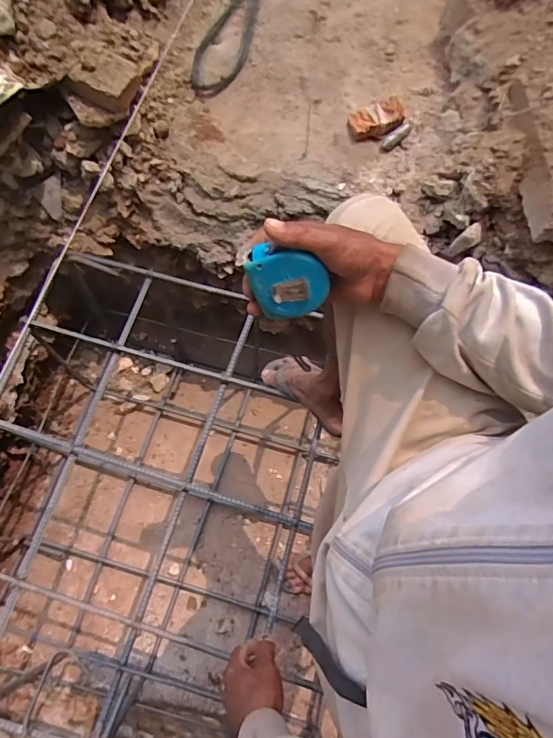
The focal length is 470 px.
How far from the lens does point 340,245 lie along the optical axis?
43.3 centimetres

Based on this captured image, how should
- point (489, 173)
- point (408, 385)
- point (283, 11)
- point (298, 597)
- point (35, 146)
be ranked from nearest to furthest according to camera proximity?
1. point (408, 385)
2. point (489, 173)
3. point (35, 146)
4. point (283, 11)
5. point (298, 597)

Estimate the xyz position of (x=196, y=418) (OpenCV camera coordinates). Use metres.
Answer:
(-0.252, 0.155, 1.465)

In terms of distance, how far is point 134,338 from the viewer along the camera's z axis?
1527mm

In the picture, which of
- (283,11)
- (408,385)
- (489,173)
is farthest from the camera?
(283,11)

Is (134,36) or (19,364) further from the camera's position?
(19,364)

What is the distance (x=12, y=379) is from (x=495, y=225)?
3.843 ft

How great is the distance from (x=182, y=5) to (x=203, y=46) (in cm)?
11.9

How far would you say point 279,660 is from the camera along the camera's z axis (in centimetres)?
122.7

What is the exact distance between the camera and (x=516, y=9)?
0.95 metres

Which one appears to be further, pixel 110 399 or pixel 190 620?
pixel 110 399

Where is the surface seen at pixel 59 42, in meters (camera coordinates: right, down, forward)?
(-0.401, -0.599, 0.873)

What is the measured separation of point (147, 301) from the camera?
54.51 inches

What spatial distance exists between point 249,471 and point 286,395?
0.55m

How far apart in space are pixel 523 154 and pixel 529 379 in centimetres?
60.2

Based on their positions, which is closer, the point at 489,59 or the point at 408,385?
the point at 408,385

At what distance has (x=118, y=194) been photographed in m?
1.05

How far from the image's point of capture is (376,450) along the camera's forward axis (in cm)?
53.2

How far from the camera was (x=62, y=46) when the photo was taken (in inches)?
34.36

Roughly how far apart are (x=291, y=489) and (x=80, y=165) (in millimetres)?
1003

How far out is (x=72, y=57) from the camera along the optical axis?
2.870 feet

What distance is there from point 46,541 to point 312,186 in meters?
1.17

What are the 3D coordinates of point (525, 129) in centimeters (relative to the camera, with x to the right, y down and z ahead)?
(42.9, -41.2, 84.9)
